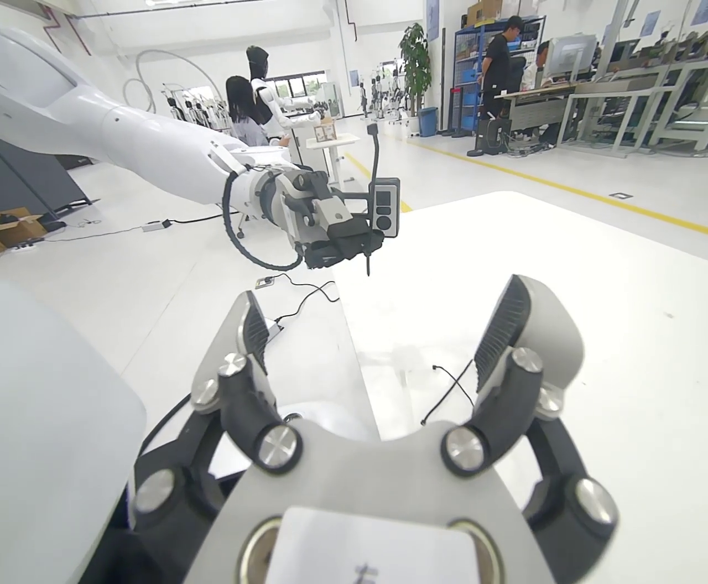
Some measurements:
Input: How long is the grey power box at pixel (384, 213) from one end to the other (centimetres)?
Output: About 6.5 cm.
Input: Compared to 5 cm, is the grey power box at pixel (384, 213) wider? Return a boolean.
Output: False
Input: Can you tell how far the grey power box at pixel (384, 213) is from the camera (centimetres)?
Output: About 29.0 cm.
